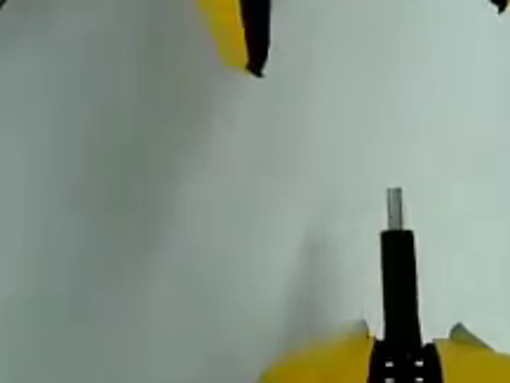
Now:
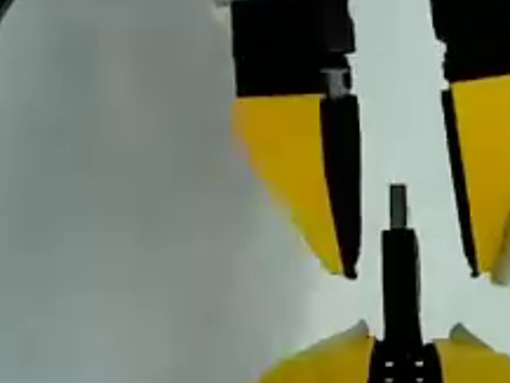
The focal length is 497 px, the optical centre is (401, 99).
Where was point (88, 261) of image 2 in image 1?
[63, 260]
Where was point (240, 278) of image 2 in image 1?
[229, 277]
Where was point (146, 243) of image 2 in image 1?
[127, 240]
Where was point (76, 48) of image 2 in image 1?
[63, 47]
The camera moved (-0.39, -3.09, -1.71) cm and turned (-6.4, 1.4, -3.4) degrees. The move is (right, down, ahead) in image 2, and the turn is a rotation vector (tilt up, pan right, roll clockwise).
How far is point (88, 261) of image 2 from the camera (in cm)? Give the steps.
Match in image 1: (63, 260)
Lens distortion: too large to triangulate
Depth: about 16.6 cm
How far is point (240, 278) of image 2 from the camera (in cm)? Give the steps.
Match in image 1: (229, 277)
Lens distortion: too large to triangulate
Depth: about 18.6 cm
